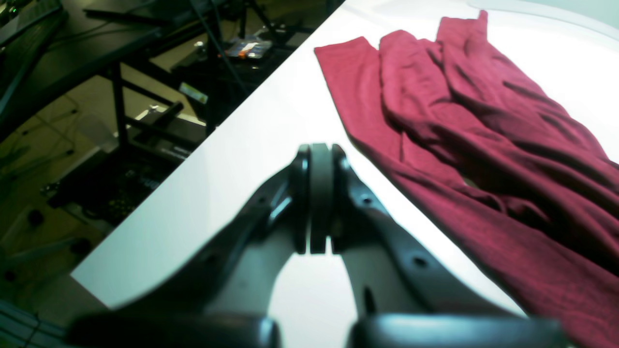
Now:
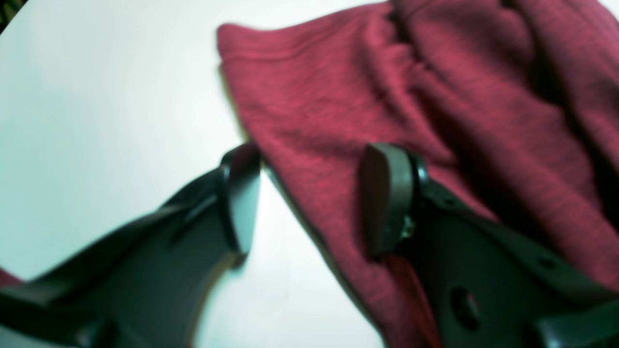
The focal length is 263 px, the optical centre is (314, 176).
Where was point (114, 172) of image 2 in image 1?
[341, 140]
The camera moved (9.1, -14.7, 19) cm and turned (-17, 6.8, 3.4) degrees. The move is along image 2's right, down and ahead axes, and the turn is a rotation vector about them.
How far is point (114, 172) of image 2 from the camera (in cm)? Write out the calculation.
Match in image 1: (341, 140)
Lens distortion: small
Without the rotation = (341, 140) rotated by (17, -6.8, -3.4) degrees = (306, 54)
Parallax in x = 306 - 114 = 192 px
Pixels from centre = 306 - 314 = -8 px
Depth = (focal length * move right - pixels from centre * move ahead) / parallax = (263 * 9.1 - (-8) * 19) / 192 = (2393.3 - (-152)) / 192 = 2545.3 / 192 = 13.3 cm
